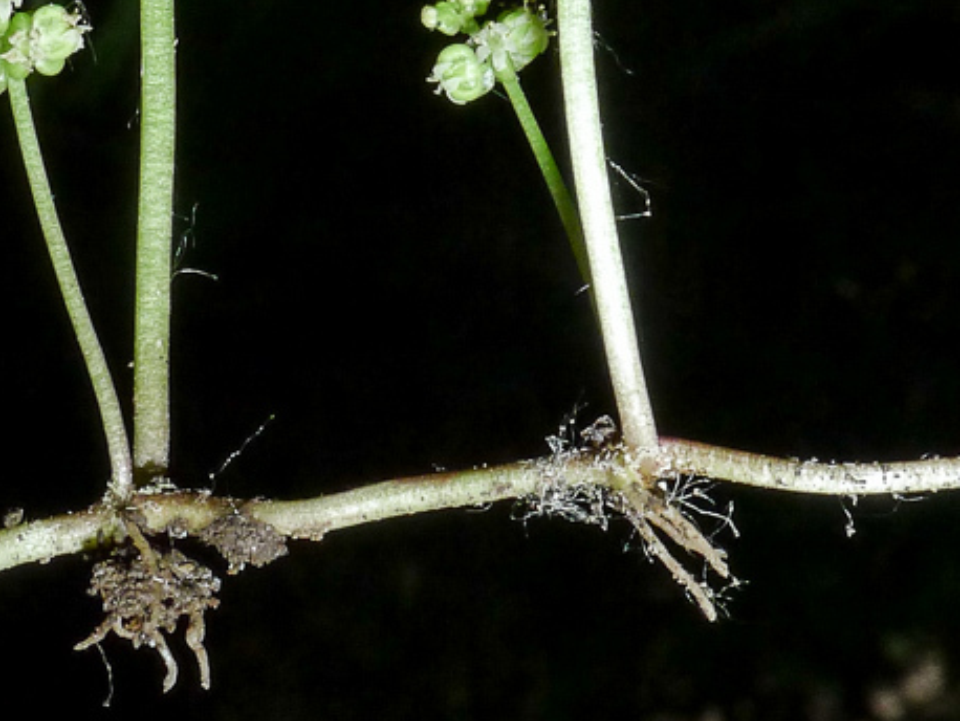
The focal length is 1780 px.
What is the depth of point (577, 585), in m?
0.089
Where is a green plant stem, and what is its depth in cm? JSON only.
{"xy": [72, 292], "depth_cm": 7.1}
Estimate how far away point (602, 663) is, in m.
0.089
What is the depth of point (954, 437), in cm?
8.7
